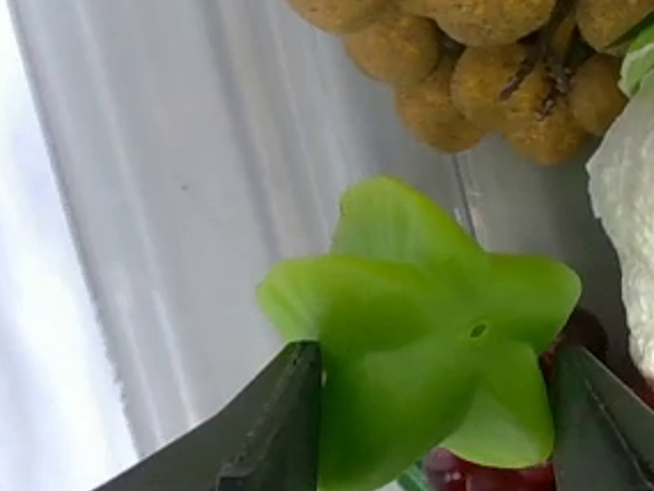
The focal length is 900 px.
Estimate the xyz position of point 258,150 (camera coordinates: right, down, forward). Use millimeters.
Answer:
(-22, -32, 305)

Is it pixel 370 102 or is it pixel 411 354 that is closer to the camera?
pixel 411 354

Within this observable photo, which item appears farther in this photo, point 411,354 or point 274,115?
point 274,115

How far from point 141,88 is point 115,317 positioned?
0.086m

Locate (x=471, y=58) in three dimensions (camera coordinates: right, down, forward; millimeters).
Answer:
(34, -44, 211)

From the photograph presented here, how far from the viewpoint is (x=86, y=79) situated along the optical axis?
1.091ft

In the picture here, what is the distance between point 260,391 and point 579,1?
0.387 feet

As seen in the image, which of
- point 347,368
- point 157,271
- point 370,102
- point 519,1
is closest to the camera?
point 347,368

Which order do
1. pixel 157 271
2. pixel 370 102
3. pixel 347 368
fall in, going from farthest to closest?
pixel 157 271 > pixel 370 102 > pixel 347 368

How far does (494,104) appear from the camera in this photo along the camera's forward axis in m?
0.210

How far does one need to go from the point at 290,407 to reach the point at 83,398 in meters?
0.263

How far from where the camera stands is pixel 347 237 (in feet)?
0.566

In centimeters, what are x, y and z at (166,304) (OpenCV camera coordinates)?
(-5.7, 2.1, 33.4)

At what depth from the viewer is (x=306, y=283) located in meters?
0.147

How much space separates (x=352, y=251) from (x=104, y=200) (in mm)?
190

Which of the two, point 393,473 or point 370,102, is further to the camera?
point 370,102

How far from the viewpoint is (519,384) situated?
14.4cm

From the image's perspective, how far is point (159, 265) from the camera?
0.333 m

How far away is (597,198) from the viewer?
0.640ft

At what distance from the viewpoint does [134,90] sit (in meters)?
0.324

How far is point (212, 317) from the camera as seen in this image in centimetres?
32.6

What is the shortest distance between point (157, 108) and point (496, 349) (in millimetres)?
204
